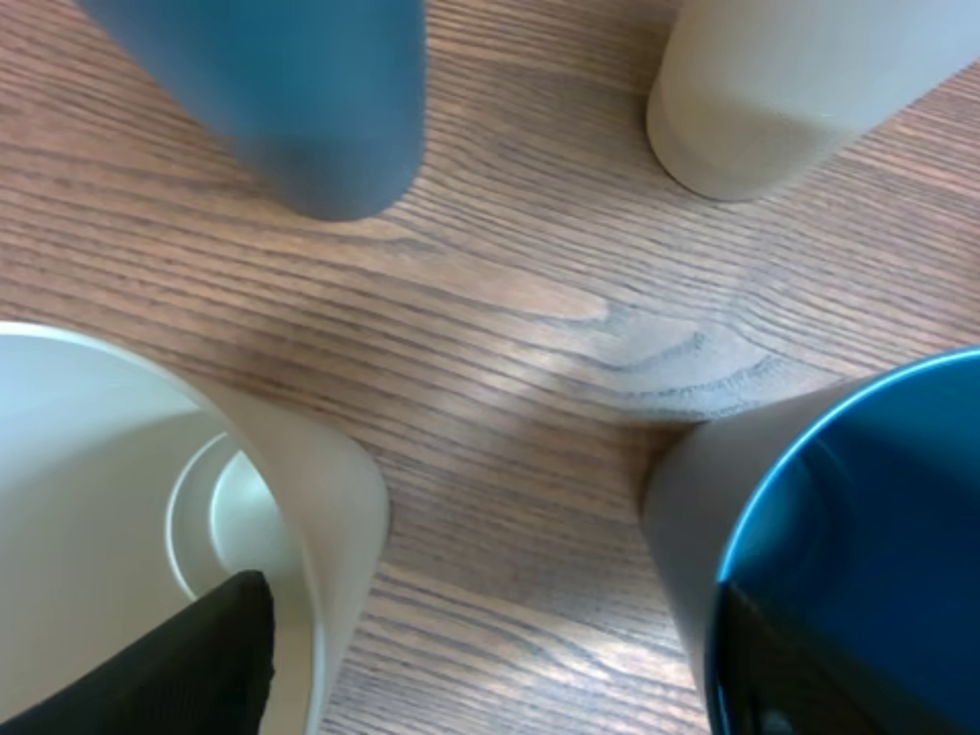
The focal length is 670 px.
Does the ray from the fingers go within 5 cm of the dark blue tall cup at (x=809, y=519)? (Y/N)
N
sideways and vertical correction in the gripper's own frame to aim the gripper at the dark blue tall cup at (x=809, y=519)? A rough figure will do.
Move the gripper 4 in right and 3 in down.
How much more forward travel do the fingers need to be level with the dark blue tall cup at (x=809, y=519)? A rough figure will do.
It's 4 in.
